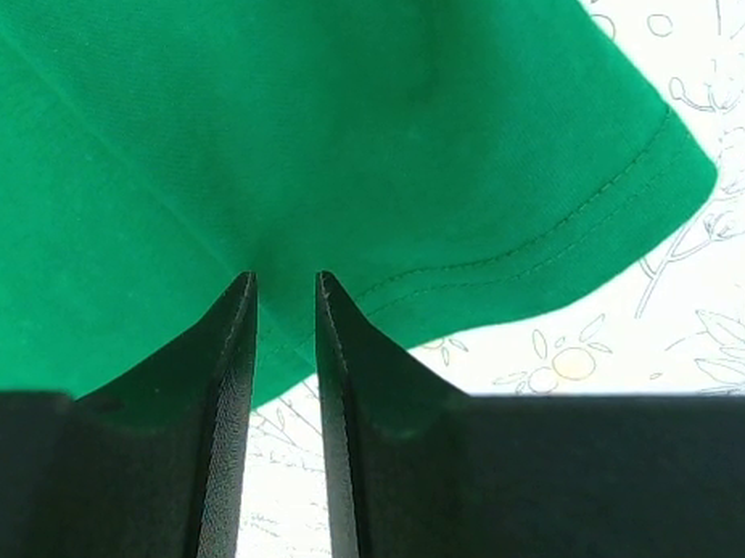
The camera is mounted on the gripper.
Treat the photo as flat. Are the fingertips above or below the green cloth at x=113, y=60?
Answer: below
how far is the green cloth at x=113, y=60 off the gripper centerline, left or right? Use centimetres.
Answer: left by 4 cm
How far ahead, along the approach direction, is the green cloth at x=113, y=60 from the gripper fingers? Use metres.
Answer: 0.04 m
